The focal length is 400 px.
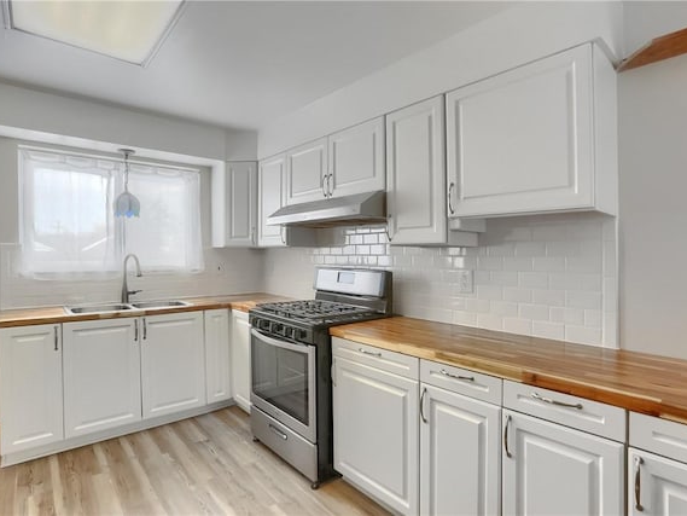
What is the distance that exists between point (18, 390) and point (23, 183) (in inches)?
59.6

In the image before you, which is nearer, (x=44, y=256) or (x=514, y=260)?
(x=514, y=260)

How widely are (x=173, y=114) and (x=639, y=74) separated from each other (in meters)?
3.08

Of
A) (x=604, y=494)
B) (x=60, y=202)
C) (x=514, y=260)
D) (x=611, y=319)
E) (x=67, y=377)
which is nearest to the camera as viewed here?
(x=604, y=494)

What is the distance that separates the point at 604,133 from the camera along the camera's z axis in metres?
1.62

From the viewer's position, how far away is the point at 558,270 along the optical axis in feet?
6.26

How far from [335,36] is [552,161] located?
1239 mm

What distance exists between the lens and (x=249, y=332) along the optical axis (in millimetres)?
3066

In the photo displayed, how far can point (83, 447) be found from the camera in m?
2.79

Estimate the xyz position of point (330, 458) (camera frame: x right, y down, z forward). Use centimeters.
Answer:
(-7, 115, 230)

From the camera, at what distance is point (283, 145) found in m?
3.28

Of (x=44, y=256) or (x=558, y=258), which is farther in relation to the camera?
(x=44, y=256)

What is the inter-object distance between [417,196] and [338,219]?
0.58m

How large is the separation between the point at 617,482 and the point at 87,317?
299 centimetres

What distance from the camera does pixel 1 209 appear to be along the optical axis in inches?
117

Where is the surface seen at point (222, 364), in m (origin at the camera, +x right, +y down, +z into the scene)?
(-1.00, 0.89, 3.36)

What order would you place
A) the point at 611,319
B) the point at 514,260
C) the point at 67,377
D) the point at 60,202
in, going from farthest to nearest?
the point at 60,202, the point at 67,377, the point at 514,260, the point at 611,319

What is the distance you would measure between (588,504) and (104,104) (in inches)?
144

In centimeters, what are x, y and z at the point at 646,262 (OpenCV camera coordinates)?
(127, 2, 165)

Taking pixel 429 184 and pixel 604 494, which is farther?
pixel 429 184

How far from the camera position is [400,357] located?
1.89 meters

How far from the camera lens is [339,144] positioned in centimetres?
270

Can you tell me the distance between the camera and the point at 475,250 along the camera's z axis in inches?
89.1
